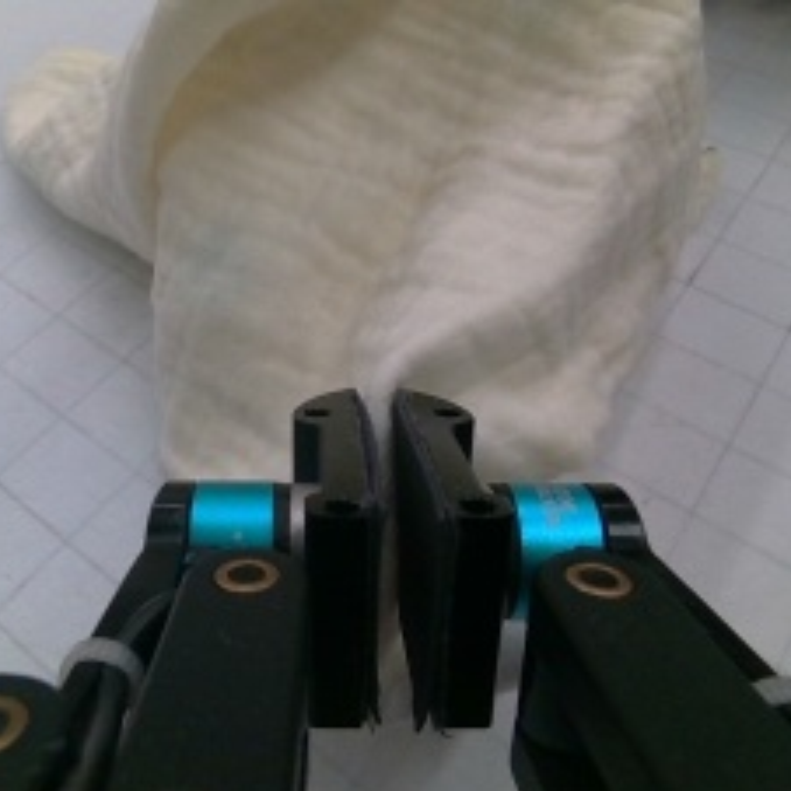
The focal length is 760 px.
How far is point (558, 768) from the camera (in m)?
0.070
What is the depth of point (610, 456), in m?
0.159
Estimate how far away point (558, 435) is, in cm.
14.0
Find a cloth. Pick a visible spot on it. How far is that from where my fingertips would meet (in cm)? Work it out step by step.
Where the fingertips would meet: pixel (366, 470), depth ≈ 11.4 cm
Cloth: pixel (390, 173), depth ≈ 16.3 cm
Forward = object depth - fingertip depth = 16.3 - 11.4 = 4.9 cm
Right of the fingertips ≈ 0.9 cm
Down from the fingertips ≈ -6.1 cm
Straight-line distance = sqrt(forward^2 + right^2 + down^2) = sqrt(4.9^2 + 0.9^2 + (-6.1)^2) = 7.9 cm
